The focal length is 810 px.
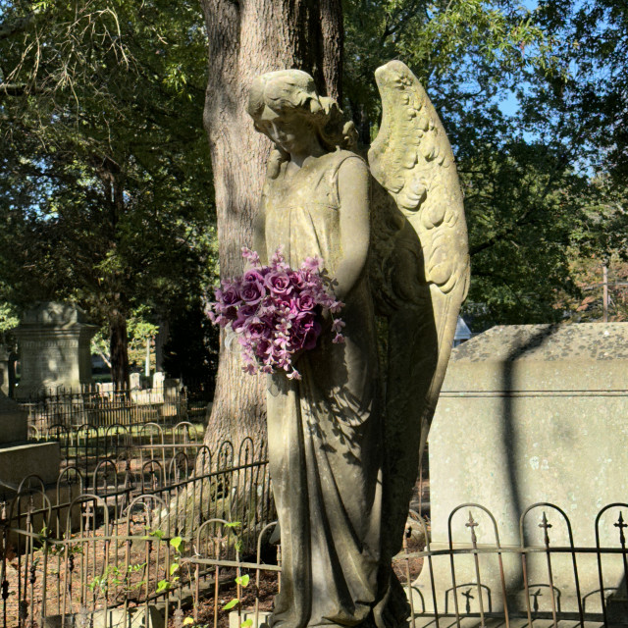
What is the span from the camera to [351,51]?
57.7ft

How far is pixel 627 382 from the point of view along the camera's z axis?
528cm

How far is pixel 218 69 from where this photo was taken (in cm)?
865

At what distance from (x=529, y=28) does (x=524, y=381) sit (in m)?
9.66

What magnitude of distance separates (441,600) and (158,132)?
14.9 metres

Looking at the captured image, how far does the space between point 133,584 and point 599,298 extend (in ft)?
130

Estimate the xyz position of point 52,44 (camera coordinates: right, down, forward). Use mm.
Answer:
(-4795, -4939, 14836)

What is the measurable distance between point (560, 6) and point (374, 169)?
49.7ft

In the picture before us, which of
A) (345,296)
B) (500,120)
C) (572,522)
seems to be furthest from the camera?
(500,120)

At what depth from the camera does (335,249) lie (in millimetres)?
3361

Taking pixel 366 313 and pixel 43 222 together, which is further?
pixel 43 222

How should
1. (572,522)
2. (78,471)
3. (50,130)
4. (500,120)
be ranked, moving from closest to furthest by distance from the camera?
(572,522) → (78,471) → (50,130) → (500,120)

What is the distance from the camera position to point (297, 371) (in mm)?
3250

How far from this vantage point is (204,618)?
604 cm

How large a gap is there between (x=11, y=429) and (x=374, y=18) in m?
12.8

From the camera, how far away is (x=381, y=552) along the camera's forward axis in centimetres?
346

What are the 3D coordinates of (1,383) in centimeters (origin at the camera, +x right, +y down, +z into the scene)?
(-878, 194, 2272)

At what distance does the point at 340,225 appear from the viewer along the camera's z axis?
336cm

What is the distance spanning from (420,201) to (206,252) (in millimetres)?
20068

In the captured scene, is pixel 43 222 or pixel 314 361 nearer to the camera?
pixel 314 361

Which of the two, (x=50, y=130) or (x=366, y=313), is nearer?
(x=366, y=313)

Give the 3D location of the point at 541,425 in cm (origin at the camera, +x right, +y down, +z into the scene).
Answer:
(154, 76, 549)

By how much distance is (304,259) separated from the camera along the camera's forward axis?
3281 mm
